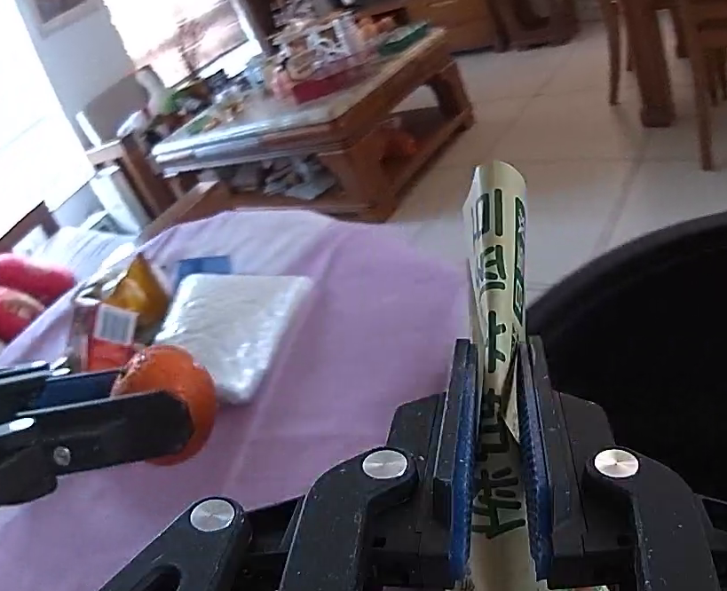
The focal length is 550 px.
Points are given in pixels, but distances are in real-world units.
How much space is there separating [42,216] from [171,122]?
3.263 ft

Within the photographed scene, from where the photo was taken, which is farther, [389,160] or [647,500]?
[389,160]

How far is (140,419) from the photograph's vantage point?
0.138m

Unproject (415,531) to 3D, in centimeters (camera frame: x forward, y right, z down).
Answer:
(7.4, 0.6, 3.4)

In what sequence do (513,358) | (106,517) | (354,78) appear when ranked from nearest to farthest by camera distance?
(513,358) < (106,517) < (354,78)

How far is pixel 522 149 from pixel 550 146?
0.117 m

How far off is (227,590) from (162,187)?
3275mm

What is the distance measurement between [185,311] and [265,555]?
291 millimetres

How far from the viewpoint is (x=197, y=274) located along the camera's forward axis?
0.383m

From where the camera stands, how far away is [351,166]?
1880 millimetres

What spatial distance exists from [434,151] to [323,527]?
2303 millimetres

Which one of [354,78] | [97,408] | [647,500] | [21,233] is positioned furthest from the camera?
[21,233]

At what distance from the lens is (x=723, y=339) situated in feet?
0.785

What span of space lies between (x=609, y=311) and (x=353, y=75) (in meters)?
1.891

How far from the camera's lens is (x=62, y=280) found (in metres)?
1.804

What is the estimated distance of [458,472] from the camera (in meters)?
0.084

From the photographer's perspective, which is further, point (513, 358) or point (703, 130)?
point (703, 130)

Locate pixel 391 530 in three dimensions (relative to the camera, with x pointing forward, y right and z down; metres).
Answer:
(0.076, 0.003, 0.034)

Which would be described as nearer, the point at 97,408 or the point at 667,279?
the point at 97,408

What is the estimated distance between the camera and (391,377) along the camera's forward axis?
0.878 ft

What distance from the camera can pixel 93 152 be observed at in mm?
3215

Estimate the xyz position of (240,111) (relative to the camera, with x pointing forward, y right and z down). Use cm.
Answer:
(235.8, -58.5, -80.6)

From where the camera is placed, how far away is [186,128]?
2674 millimetres
